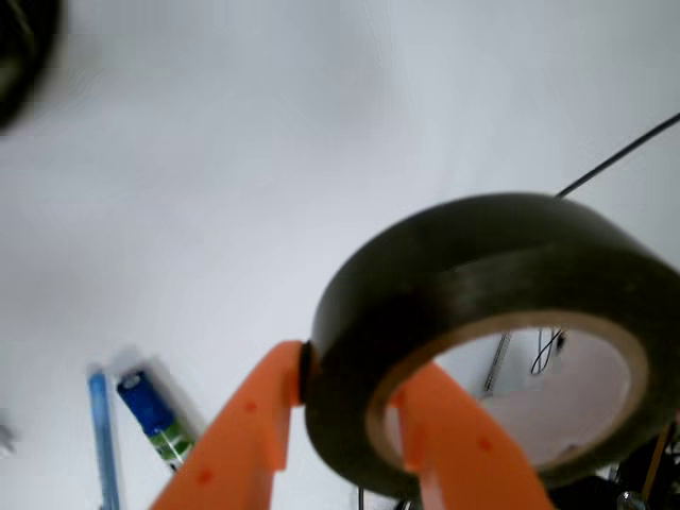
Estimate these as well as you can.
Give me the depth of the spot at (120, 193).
The distance between the lens and the spot at (120, 193) is 192 mm.
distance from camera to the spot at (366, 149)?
The distance between the camera and the spot at (366, 149) comes out to 304 mm.
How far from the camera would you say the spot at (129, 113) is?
Along the camera's viewing axis, the spot at (129, 113) is 186 mm out.
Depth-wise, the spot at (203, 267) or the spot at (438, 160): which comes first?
For the spot at (203, 267) versus the spot at (438, 160), closer to the camera is the spot at (203, 267).
